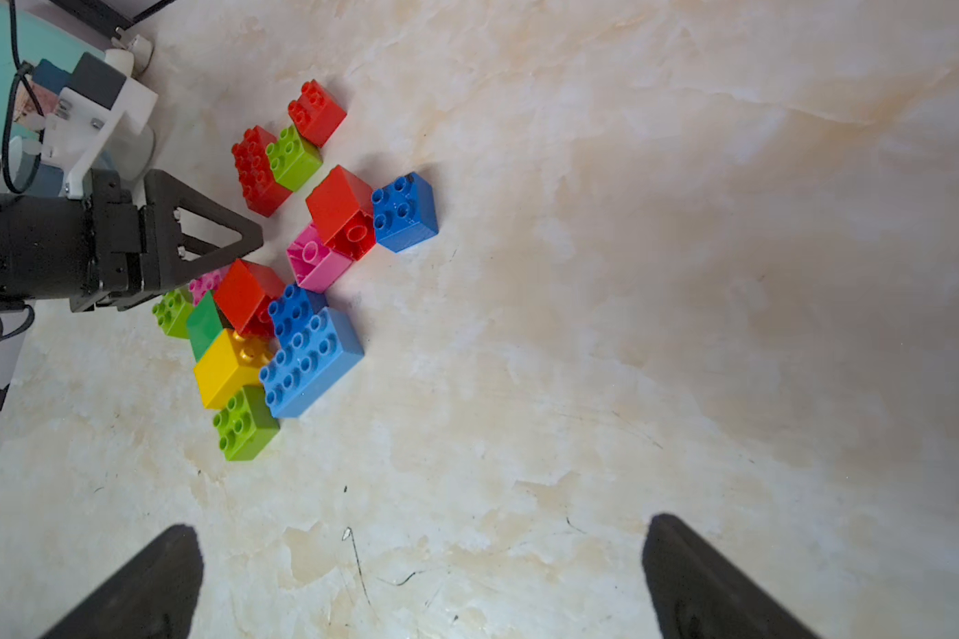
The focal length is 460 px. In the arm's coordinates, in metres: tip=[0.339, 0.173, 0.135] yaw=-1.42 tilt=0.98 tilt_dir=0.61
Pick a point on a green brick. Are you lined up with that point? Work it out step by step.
Green brick: pixel (244, 422)
Spot straight below the gripper: (588, 516)
Offset right in the image ≈ -0.195 m
Offset up in the image ≈ 0.043 m
Image right, in the arm's axes = (cos(yaw), sin(yaw)) = (cos(-1.42), sin(-1.42)) = (0.150, -0.989)
Image up, in the arm's axes = (-sin(yaw), cos(yaw)) = (0.989, 0.150)
Move = offset right × image right + offset up × image up = -0.195 × (0.150, -0.989) + 0.043 × (0.989, 0.150) = (0.013, 0.199) m
Target = tip + move = (0.339, 0.173) + (0.013, 0.199) = (0.352, 0.372) m
Distance to move = √(0.013² + 0.199²) = 0.199 m
Lined up (within 0.02 m)? 0.199 ≥ 0.02, so no
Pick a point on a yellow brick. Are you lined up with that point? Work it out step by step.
Yellow brick: pixel (230, 364)
Spot straight below the gripper: (588, 516)
Offset right in the image ≈ -0.202 m
Offset up in the image ≈ 0.075 m
Image right, in the arm's axes = (cos(yaw), sin(yaw)) = (cos(-1.42), sin(-1.42)) = (0.150, -0.989)
Image up, in the arm's axes = (-sin(yaw), cos(yaw)) = (0.989, 0.150)
Move = offset right × image right + offset up × image up = -0.202 × (0.150, -0.989) + 0.075 × (0.989, 0.150) = (0.044, 0.211) m
Target = tip + move = (0.339, 0.173) + (0.044, 0.211) = (0.383, 0.384) m
Distance to move = √(0.044² + 0.211²) = 0.216 m
Lined up (within 0.02 m)? 0.216 ≥ 0.02, so no
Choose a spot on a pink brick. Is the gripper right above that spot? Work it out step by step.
Pink brick: pixel (318, 264)
Spot straight below the gripper: (588, 516)
Offset right in the image ≈ -0.140 m
Offset up in the image ≈ 0.129 m
Image right, in the arm's axes = (cos(yaw), sin(yaw)) = (cos(-1.42), sin(-1.42)) = (0.150, -0.989)
Image up, in the arm's axes = (-sin(yaw), cos(yaw)) = (0.989, 0.150)
Move = offset right × image right + offset up × image up = -0.140 × (0.150, -0.989) + 0.129 × (0.989, 0.150) = (0.107, 0.158) m
Target = tip + move = (0.339, 0.173) + (0.107, 0.158) = (0.446, 0.331) m
Distance to move = √(0.107² + 0.158²) = 0.191 m
Lined up (within 0.02 m)? 0.191 ≥ 0.02, so no
